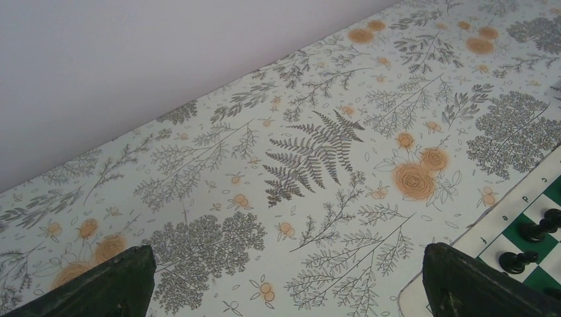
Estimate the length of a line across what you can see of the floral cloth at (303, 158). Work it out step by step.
Physical size ≈ 55.9 cm
Opposite edges: (74, 159), (543, 157)
Size in pixels = √((543 − 74)² + (159 − 157)²) = 469 px
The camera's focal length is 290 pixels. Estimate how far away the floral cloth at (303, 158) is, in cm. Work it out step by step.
Depth = focal length × physical size / size in pixels = 290 × 55.9 / 469 = 34.6 cm
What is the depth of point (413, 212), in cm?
29.8
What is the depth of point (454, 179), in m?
0.32
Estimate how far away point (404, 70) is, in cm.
41.3
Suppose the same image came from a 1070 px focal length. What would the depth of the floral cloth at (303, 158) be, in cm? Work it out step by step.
Depth = focal length × physical size / size in pixels = 1070 × 55.9 / 469 = 127.5 cm
